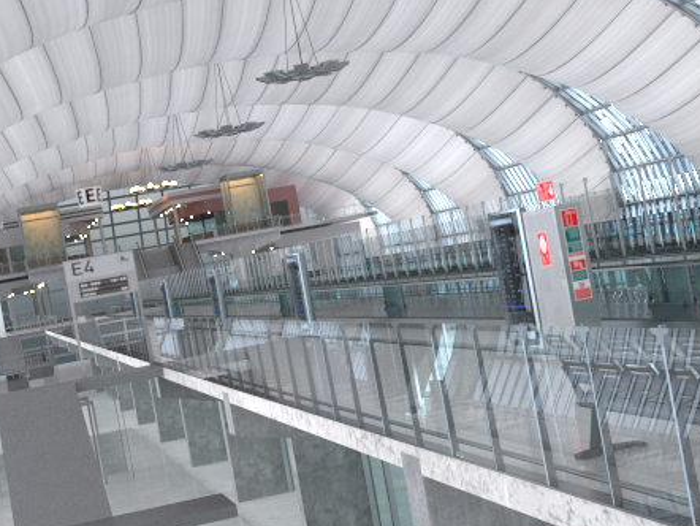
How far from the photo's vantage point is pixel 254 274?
5172cm

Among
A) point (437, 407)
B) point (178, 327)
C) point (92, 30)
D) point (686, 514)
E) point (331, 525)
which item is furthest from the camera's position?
point (92, 30)

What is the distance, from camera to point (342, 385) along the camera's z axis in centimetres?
1406

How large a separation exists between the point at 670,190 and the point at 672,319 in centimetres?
321

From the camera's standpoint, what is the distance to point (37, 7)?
144 ft

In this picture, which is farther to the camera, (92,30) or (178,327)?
(92,30)

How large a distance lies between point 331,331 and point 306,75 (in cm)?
4586

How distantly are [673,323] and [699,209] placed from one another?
9.21 feet

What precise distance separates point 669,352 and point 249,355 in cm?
1234

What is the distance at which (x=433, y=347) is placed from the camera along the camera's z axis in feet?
35.8

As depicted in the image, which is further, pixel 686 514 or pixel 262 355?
pixel 262 355

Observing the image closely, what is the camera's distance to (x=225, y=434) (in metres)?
41.8

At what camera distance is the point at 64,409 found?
92.8 feet

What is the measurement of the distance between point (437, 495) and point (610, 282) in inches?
298

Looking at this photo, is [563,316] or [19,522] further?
[19,522]

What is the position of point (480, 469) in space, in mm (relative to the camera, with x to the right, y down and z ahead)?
(960, 1523, 10368)

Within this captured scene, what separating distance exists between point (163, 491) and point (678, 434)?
40031 mm

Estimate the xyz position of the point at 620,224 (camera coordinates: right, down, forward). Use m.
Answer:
(4.14, -0.59, 21.68)

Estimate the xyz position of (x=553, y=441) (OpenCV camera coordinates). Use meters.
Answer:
(1.27, 1.12, 8.83)

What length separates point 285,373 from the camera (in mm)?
16790

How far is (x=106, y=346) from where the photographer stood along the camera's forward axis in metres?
44.2

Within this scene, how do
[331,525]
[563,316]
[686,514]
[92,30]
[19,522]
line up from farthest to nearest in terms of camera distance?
[92,30], [331,525], [19,522], [563,316], [686,514]

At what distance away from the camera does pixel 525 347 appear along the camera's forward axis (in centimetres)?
902
